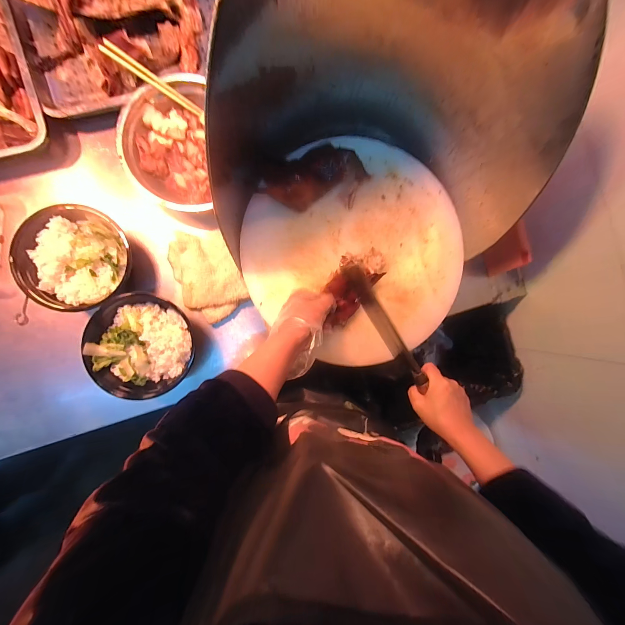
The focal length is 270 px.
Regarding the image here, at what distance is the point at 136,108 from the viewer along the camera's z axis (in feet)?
1.507

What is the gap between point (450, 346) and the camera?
87.7 centimetres

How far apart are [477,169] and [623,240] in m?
0.248

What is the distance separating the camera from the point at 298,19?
36.6cm

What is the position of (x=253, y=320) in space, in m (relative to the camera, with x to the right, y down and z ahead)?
(-0.116, 0.015, 0.533)

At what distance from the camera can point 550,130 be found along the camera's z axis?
1.066 feet

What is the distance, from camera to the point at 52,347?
1.639 ft

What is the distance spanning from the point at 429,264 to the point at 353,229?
6.27 inches

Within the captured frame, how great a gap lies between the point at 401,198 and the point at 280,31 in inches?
12.01

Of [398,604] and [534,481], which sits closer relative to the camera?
[398,604]

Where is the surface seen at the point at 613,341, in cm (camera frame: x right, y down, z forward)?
(53.6, 5.1, 48.5)

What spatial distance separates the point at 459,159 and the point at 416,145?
0.305ft

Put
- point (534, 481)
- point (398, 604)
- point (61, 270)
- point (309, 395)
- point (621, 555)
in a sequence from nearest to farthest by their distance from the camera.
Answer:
point (398, 604), point (621, 555), point (534, 481), point (61, 270), point (309, 395)

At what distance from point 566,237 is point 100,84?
2.887ft

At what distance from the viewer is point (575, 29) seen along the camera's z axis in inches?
10.33

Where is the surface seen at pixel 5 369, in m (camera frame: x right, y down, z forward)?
(-0.552, 0.102, 0.490)

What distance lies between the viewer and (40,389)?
491 mm

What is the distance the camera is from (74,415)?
0.507m

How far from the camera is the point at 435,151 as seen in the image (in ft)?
1.639

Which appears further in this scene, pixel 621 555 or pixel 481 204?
pixel 481 204

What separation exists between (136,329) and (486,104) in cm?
62.5

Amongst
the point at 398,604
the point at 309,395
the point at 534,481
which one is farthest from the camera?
the point at 309,395
